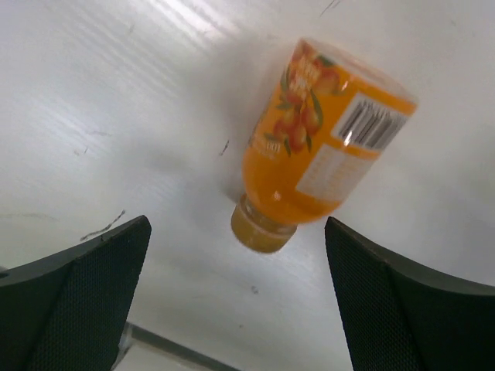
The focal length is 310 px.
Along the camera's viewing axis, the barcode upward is 0.13 m out.
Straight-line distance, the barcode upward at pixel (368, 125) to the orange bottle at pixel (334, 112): 0.02 m.
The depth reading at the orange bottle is 0.12 m.
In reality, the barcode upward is 0.02 m wide.
